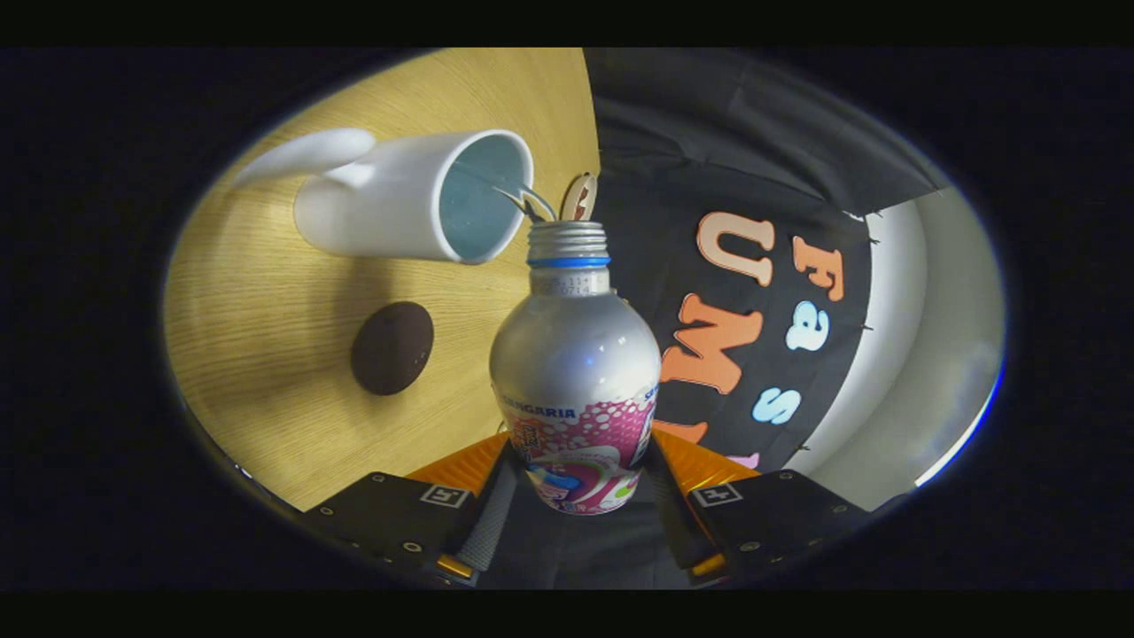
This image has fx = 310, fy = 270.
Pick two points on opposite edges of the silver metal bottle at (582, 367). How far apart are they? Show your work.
Real size ~ 5.4 cm
Edges: (491, 352), (658, 380)
Apparent size = sqrt((658 - 491)**2 + (380 - 352)**2) = 169 px
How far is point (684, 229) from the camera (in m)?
0.899
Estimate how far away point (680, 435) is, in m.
0.890
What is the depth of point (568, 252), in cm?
8.4
